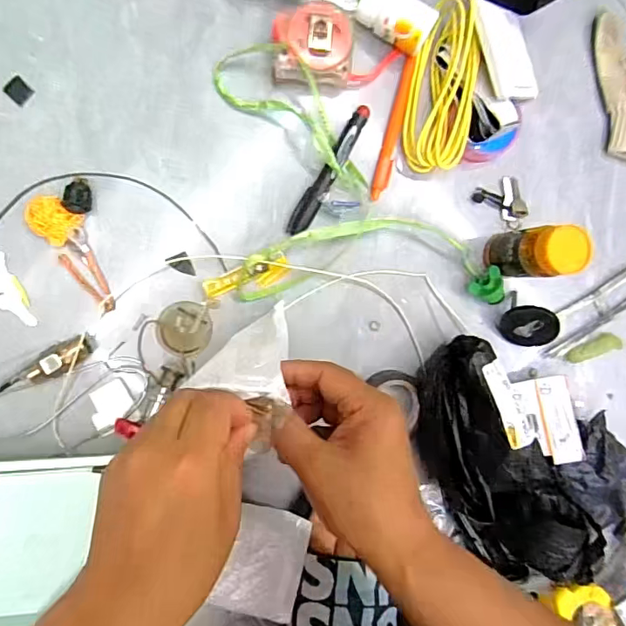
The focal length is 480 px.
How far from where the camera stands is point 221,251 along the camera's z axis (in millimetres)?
428

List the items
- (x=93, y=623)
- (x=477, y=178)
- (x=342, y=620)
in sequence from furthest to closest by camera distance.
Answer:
(x=477, y=178) > (x=342, y=620) > (x=93, y=623)

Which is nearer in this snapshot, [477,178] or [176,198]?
[176,198]

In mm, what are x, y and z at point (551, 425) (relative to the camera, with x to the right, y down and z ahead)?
(230, 108, 485)

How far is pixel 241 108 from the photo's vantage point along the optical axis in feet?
1.395

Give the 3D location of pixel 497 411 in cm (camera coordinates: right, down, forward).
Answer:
(15.8, 8.4, 42.8)

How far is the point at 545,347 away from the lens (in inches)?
19.48

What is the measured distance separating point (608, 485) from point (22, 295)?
561mm

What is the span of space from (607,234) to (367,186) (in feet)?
0.860

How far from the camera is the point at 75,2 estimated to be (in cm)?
39.5

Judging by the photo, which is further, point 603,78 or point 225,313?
point 603,78

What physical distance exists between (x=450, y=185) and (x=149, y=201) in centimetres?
28.6

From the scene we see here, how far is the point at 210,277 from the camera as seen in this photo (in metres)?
0.428

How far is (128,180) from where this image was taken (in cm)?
40.7

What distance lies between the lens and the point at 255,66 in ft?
1.380

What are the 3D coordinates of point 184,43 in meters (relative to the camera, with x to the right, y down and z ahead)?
(-0.114, -0.239, 0.414)

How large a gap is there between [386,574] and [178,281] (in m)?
0.281

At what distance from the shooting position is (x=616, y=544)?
523 mm

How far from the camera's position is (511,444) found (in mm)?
431

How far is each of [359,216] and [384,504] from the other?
0.269m

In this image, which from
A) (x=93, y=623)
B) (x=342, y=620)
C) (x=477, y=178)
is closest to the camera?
(x=93, y=623)

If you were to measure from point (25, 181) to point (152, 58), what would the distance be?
0.498 ft

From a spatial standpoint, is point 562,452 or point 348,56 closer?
point 348,56
